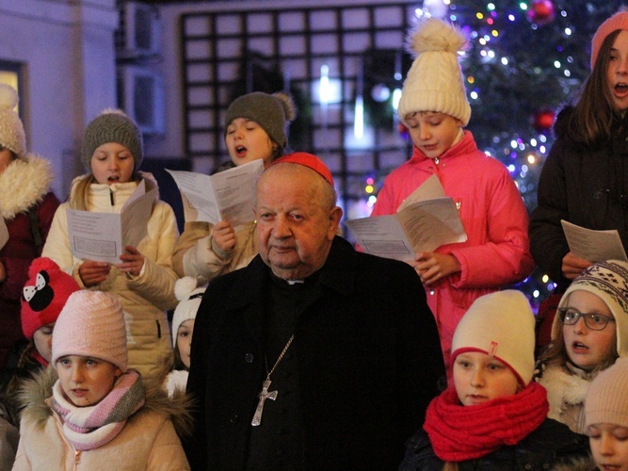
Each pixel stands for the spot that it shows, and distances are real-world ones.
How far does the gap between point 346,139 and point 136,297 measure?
1067 cm

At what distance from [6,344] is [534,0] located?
14.1ft

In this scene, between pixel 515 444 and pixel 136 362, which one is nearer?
pixel 515 444

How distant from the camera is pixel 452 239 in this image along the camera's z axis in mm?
6566

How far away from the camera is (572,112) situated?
6635 millimetres

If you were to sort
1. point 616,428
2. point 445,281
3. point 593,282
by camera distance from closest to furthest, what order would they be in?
point 616,428, point 593,282, point 445,281

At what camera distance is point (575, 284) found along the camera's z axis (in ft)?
18.5

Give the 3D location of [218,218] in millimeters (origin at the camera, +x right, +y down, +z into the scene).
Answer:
(-352, -64, 7049)

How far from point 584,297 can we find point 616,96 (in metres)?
1.14

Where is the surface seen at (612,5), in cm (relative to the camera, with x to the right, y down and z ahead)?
(174, -134, 1109)

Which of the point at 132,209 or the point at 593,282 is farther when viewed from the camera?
the point at 132,209

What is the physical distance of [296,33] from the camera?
59.7ft

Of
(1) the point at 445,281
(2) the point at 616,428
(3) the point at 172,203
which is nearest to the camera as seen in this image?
(2) the point at 616,428

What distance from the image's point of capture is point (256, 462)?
516 cm

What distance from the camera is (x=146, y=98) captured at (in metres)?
17.7

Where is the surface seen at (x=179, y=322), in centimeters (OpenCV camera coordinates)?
(-50, 32, 710)

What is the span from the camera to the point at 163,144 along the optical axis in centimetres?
1852

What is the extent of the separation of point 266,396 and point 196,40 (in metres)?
13.4

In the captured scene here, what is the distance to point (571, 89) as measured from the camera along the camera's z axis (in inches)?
444

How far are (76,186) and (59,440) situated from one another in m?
2.10

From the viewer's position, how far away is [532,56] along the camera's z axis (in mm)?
11510

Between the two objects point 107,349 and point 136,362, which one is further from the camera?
point 136,362

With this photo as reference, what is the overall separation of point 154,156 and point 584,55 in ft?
25.4
